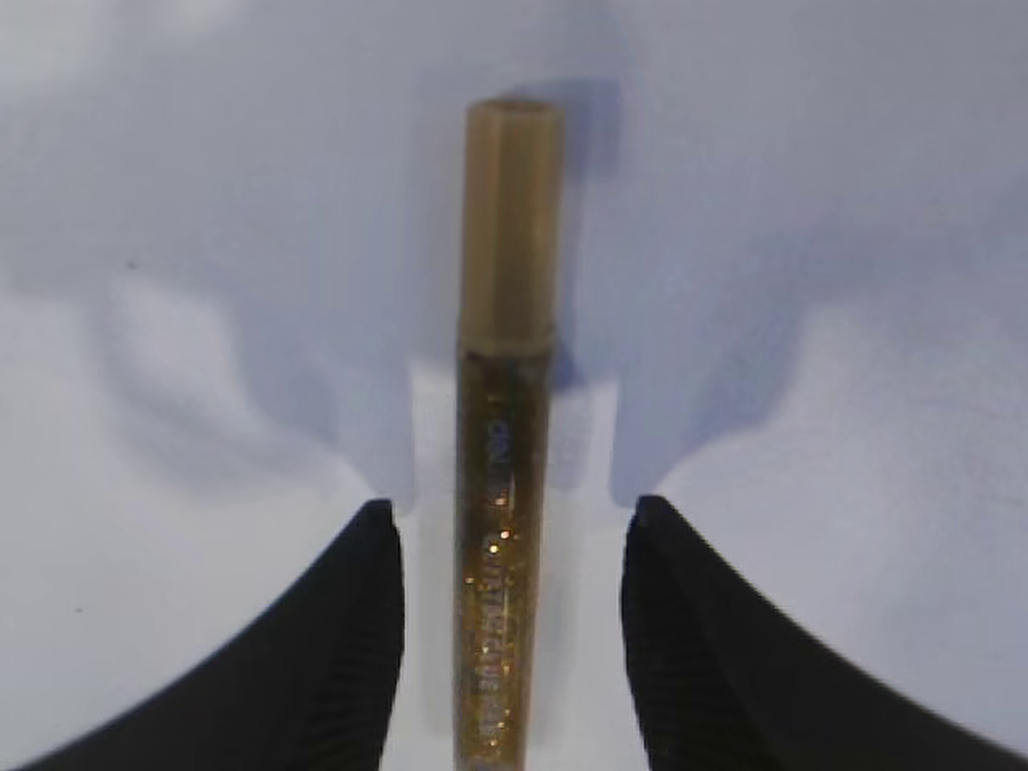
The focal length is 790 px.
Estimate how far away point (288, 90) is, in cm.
10.8
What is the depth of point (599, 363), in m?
0.12
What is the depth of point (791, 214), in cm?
11.3
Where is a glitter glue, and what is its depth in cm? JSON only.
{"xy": [501, 484], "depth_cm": 12.1}
